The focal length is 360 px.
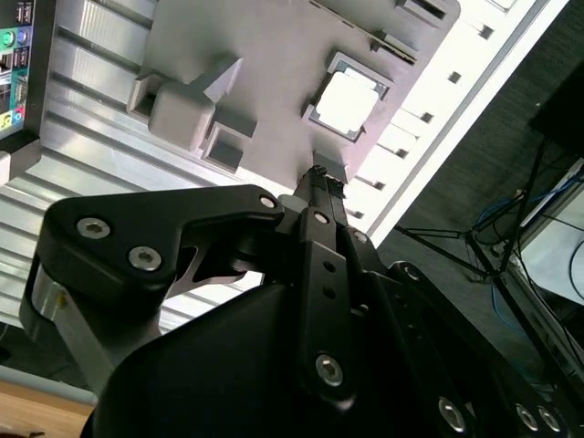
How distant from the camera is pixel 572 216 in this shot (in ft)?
3.861

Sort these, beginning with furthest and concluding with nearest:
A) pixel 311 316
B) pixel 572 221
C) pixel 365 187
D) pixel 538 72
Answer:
pixel 572 221 > pixel 538 72 > pixel 365 187 > pixel 311 316

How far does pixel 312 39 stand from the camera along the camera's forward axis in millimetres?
296

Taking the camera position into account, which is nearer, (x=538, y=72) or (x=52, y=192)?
(x=52, y=192)

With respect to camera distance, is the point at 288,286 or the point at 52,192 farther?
the point at 52,192

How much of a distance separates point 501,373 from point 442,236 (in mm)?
1274

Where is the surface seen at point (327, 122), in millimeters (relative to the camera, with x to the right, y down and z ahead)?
(32, -83, 317)

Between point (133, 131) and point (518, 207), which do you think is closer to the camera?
point (133, 131)

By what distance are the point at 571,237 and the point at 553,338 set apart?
15.16 inches

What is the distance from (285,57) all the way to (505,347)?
6.274ft

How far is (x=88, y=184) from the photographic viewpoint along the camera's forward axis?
0.382m

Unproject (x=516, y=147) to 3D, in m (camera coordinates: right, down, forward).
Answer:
(0.752, -0.233, 1.195)

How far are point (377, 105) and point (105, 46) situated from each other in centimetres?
24.2

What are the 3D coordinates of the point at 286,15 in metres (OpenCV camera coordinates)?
(-0.003, -0.161, 0.287)

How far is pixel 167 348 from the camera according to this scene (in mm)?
60

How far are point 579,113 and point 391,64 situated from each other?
1.098m

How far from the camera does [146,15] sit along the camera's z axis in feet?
0.971

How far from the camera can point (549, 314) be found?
3.522 feet

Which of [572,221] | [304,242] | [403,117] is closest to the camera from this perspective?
[304,242]

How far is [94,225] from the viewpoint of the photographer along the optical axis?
0.076 metres

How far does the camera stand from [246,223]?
0.345 ft

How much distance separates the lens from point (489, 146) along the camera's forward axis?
1198 millimetres

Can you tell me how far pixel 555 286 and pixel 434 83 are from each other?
1401 millimetres
